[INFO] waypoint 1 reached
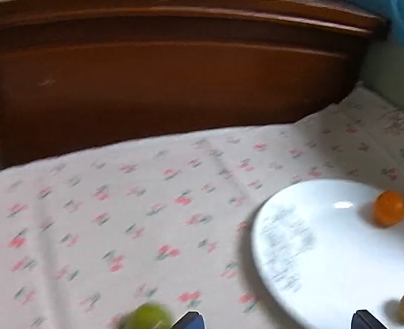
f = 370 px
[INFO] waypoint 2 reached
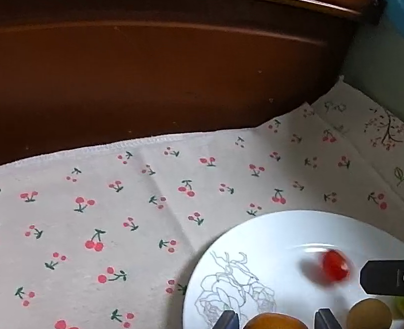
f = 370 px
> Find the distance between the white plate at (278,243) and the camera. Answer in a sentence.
The range from the camera to the white plate at (278,243) is 0.252 meters.
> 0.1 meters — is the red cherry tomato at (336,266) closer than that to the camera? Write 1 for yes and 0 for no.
0
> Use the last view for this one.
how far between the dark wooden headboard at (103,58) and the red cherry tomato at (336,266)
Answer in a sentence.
Measured point to point, the dark wooden headboard at (103,58) and the red cherry tomato at (336,266) are 0.250 meters apart.
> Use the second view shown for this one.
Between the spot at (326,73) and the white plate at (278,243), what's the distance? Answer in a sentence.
Going straight from the spot at (326,73) to the white plate at (278,243) covers 0.212 meters.
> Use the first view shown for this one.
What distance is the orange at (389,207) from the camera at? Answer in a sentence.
Seen from the camera, the orange at (389,207) lies at a depth of 0.328 meters.
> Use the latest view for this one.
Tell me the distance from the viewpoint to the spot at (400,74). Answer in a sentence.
The camera's distance to the spot at (400,74) comes out to 0.303 meters.
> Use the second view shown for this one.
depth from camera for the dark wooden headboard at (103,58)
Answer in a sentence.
The distance from the camera to the dark wooden headboard at (103,58) is 0.307 meters.
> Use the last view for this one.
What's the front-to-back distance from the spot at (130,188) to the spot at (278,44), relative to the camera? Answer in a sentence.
The range offset of the spot at (278,44) beyond the spot at (130,188) is 0.055 meters.
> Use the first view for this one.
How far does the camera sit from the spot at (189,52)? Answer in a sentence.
The spot at (189,52) appears at a camera distance of 0.408 meters.
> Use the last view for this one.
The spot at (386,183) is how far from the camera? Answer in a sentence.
The scene depth at the spot at (386,183) is 0.288 meters.
